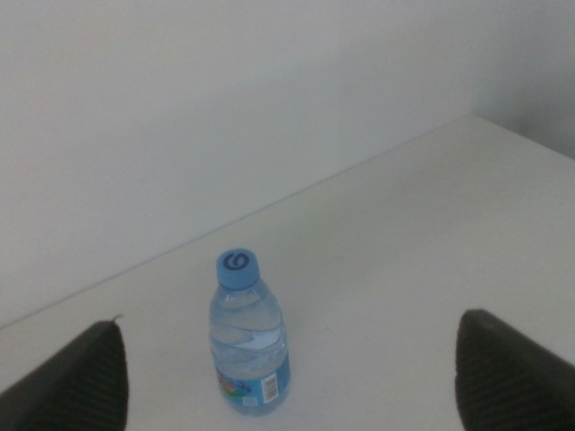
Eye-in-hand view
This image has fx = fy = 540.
Operator: left/right distance from the fingertips to the bottle
(in meters)
Robot: Left by 0.024 m
Operator: How far ahead of the fingertips, in the direction they point, is the bottle, in meters?
Robot: 0.256 m
